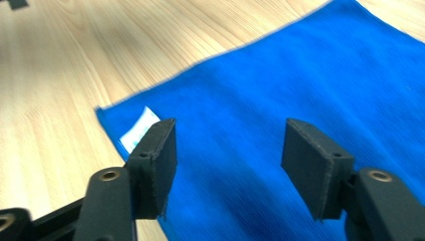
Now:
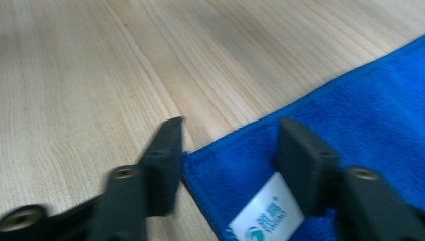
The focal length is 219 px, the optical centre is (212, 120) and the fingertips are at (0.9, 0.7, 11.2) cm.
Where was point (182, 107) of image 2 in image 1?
[109, 88]
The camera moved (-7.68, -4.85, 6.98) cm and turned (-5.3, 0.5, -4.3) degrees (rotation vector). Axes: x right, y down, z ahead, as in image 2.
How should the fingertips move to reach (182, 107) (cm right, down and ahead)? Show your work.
Match in image 1: (109, 88)
Lens distortion: small
With the camera's turn undone = (109, 88) rotated by (5.3, -0.5, 4.3) degrees = (108, 59)
Parallax in x = 108 - 182 = -74 px
Pixels from centre = 108 - 212 = -104 px
Depth = (focal length * move right - pixels from centre * move ahead) / parallax = (219 * (-7.68) - (-104) * 6.98) / (-74) = (-1681.92 - (-725.92)) / (-74) = -956 / (-74) = 12.9 cm
Right of the camera = (x - centre x) * depth / focal length = (182 - 212) * 12.9 / 219 = -1.8 cm
Down from the camera = (y - centre y) * depth / focal length = (107 - 120) * 12.9 / 219 = -0.8 cm
Offset = (right, down, depth) - fingertips = (-1.8, -0.8, 12.9) - (0.9, 0.7, 11.2) = (-2.7, -1.5, 1.7) cm
Is that point where the fingertips would close? no
